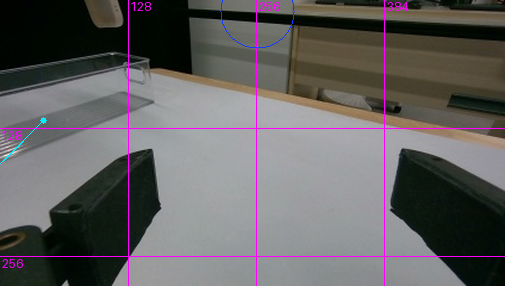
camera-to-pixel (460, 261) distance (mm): 71
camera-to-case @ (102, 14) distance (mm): 358
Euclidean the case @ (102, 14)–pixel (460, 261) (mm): 445
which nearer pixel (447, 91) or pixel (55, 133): pixel (55, 133)
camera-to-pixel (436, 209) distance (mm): 77
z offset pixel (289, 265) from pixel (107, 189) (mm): 121
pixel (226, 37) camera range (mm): 1640
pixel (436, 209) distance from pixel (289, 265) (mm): 132
